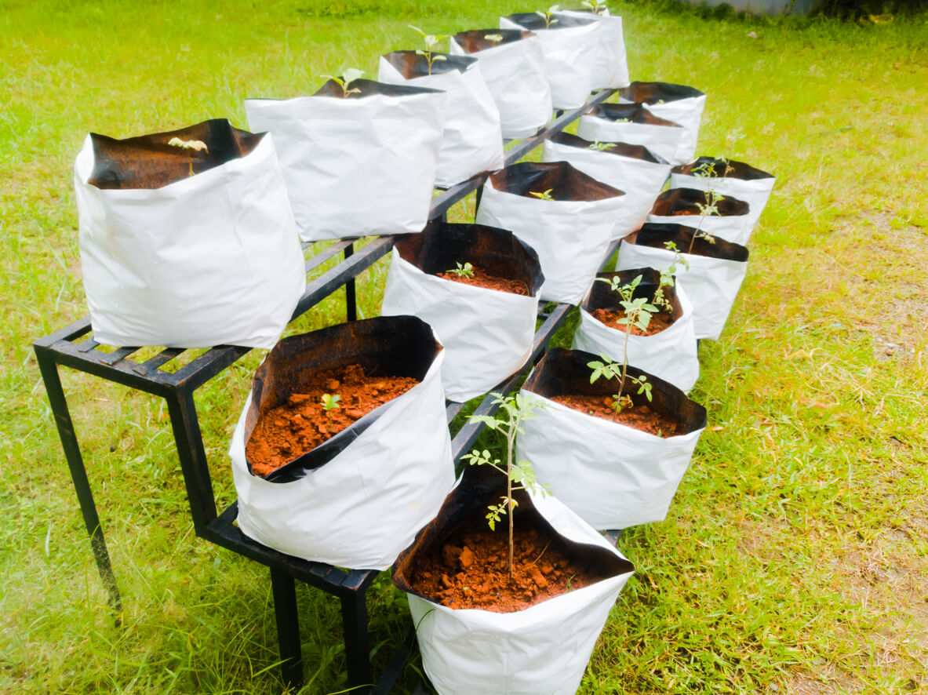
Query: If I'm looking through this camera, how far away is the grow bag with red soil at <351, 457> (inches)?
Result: 44.0
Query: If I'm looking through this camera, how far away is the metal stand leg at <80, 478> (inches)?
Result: 53.0
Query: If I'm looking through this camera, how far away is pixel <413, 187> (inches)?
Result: 59.8
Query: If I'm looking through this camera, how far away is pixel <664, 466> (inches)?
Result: 57.0
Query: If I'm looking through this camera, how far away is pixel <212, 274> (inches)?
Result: 44.8
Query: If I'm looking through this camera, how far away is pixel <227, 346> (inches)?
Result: 48.8
